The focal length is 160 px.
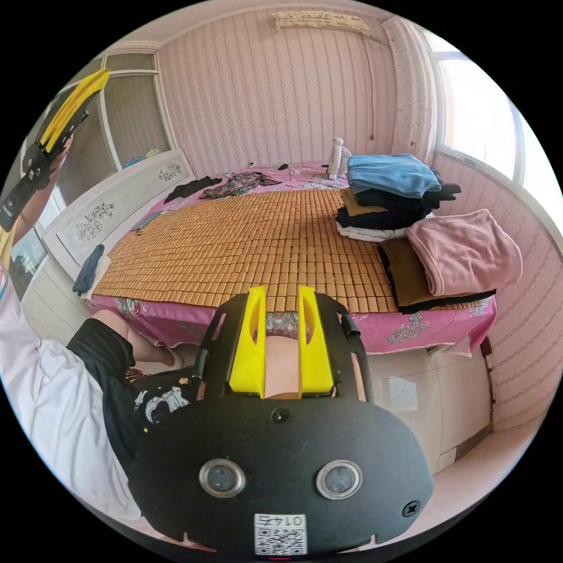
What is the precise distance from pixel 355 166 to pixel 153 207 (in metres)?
1.782

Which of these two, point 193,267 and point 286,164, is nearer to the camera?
point 193,267

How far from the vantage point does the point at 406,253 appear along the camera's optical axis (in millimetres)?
348

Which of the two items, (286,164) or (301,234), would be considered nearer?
(301,234)

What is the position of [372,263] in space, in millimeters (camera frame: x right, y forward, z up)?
(255, 422, 68)

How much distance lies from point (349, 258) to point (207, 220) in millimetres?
709

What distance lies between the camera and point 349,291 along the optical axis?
0.373m

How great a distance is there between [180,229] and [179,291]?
1.686ft

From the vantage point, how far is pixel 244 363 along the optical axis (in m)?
0.066

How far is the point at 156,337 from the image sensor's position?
0.546m

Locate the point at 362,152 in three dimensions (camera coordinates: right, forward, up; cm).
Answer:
(91.2, 137.2, 153.5)

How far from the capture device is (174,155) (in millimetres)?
1329

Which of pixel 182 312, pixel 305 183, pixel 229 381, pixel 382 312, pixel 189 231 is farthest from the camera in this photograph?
pixel 305 183

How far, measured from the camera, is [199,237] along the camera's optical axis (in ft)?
2.137

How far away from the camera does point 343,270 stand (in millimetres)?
419

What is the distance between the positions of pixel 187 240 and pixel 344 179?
111.1 centimetres

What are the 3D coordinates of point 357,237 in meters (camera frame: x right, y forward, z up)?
(0.243, 0.486, 0.159)

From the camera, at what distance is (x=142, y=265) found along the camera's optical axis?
1.926 feet

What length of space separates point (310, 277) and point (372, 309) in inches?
6.70

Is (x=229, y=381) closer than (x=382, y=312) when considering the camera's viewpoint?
Yes

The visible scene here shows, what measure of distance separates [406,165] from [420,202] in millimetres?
119

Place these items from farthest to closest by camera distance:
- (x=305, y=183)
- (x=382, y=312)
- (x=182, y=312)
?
(x=305, y=183) > (x=182, y=312) > (x=382, y=312)

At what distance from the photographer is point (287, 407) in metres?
0.046
